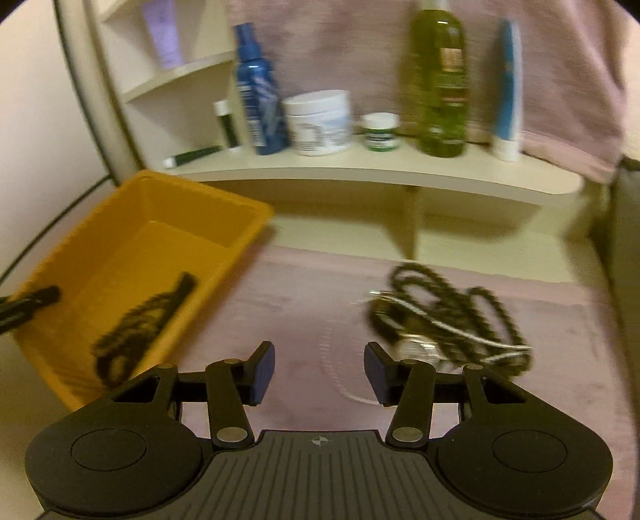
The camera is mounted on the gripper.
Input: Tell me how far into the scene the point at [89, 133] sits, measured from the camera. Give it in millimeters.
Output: 389 mm
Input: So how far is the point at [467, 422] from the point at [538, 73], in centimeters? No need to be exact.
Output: 30 cm
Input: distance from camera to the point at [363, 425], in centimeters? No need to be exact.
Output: 18 cm
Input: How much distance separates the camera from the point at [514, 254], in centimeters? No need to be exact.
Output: 28 cm
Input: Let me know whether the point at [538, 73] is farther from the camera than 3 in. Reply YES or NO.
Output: YES
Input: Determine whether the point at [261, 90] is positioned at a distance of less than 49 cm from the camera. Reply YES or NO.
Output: YES
